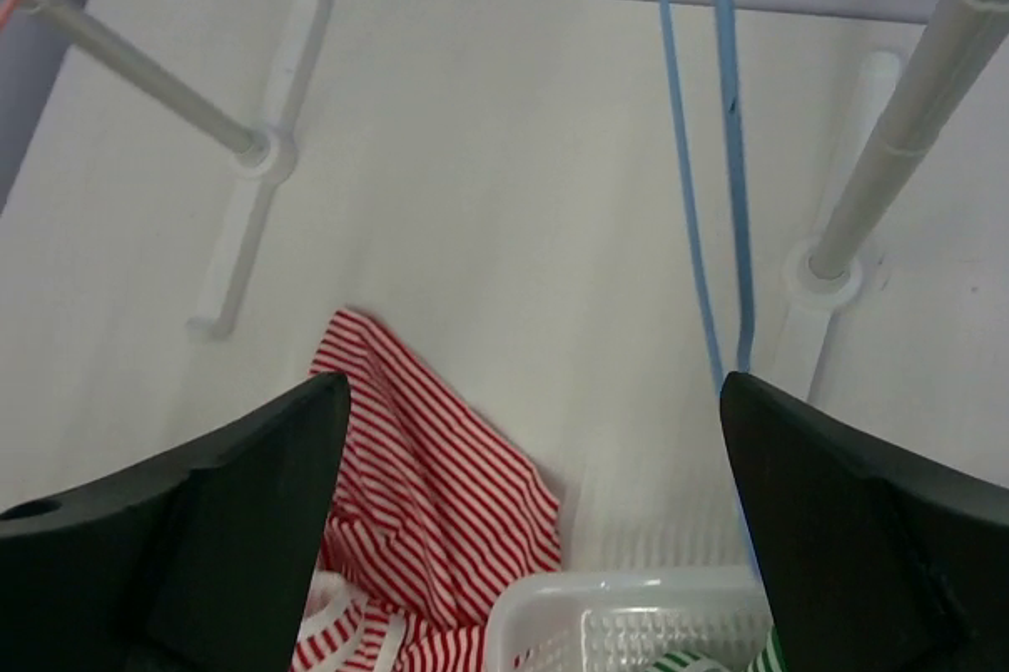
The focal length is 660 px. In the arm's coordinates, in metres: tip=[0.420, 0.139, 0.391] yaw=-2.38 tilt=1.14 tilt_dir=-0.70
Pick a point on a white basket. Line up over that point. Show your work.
White basket: pixel (565, 629)
Where the gripper would land: (649, 445)
Offset right in the image ~ -0.063 m
Offset up in the image ~ -0.128 m
Image right, in the arm's axes = (cos(yaw), sin(yaw)) = (cos(-2.38), sin(-2.38)) = (-0.724, -0.690)
Image up, in the arm's axes = (-sin(yaw), cos(yaw)) = (0.690, -0.724)
Move = offset right * image right + offset up * image up = -0.063 * (-0.724, -0.690) + (-0.128) * (0.690, -0.724) = (-0.043, 0.136) m
Target = tip + move = (0.420, 0.139) + (-0.043, 0.136) = (0.377, 0.275) m
Distance to move = sqrt((-0.043)**2 + 0.136**2) = 0.143 m
Lined up already (within 0.02 m)? 0.143 >= 0.02, so no
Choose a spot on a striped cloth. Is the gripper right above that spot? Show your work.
Striped cloth: pixel (443, 515)
Where the gripper would land: (649, 445)
Offset right in the image ~ -0.164 m
Offset up in the image ~ -0.053 m
Image right, in the arm's axes = (cos(yaw), sin(yaw)) = (cos(-2.38), sin(-2.38)) = (-0.724, -0.690)
Image up, in the arm's axes = (-sin(yaw), cos(yaw)) = (0.690, -0.724)
Move = offset right * image right + offset up * image up = -0.164 * (-0.724, -0.690) + (-0.053) * (0.690, -0.724) = (0.082, 0.152) m
Target = tip + move = (0.420, 0.139) + (0.082, 0.152) = (0.502, 0.291) m
Distance to move = sqrt(0.082**2 + 0.152**2) = 0.173 m
Lined up (within 0.02 m)? 0.173 >= 0.02, so no
